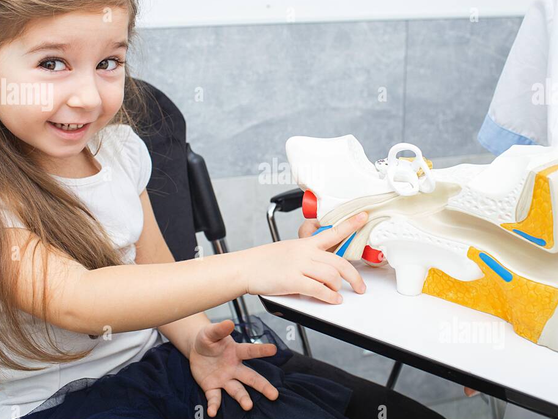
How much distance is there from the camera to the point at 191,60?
1470 millimetres

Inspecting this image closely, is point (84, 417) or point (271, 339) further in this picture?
point (271, 339)

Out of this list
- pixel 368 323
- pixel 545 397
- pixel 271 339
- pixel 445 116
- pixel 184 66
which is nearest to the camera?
pixel 545 397

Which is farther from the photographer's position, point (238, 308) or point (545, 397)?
point (238, 308)

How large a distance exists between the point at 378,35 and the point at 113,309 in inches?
43.7

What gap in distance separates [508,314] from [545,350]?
0.05m

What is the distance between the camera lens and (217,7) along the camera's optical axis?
4.79ft

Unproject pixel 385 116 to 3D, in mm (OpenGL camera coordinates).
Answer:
(273, 238, -1685)

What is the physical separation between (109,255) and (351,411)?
15.5 inches

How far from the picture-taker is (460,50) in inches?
66.4

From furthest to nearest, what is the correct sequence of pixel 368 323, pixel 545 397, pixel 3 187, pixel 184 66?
1. pixel 184 66
2. pixel 3 187
3. pixel 368 323
4. pixel 545 397

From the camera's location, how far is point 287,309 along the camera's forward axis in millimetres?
690

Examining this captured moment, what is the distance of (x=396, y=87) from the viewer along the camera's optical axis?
5.48 ft

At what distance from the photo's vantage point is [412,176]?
0.71 metres

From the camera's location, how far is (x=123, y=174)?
3.22 feet

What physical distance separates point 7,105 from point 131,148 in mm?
288

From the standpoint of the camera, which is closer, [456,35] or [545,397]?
[545,397]

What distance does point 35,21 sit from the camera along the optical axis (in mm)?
724

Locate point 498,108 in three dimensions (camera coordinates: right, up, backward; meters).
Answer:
(0.38, 0.17, -1.13)

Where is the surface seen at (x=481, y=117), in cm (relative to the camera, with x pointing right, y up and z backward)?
(55, 25, -178)

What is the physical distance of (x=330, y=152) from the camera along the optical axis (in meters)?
0.76

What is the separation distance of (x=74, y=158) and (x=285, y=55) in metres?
0.75

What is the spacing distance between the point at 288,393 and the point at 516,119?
61 centimetres
